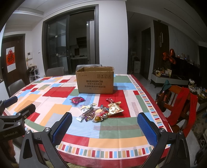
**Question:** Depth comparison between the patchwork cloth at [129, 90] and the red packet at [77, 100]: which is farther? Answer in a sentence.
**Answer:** Given the patchwork cloth at [129, 90] and the red packet at [77, 100], the farther one from the lens is the patchwork cloth.

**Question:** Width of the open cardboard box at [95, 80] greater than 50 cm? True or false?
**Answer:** False.

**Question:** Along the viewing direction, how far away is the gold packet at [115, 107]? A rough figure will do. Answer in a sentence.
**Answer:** The photo places the gold packet at [115, 107] at a depth of 35 cm.

